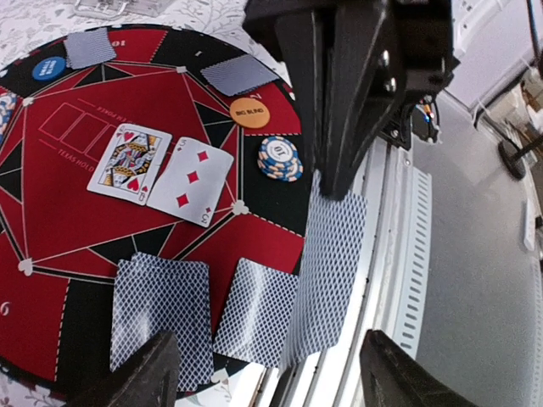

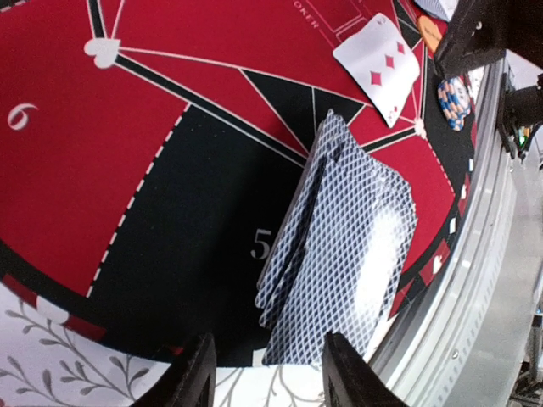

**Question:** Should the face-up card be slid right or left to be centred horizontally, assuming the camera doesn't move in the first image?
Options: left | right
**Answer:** right

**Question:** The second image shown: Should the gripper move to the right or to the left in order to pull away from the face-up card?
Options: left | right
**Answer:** left

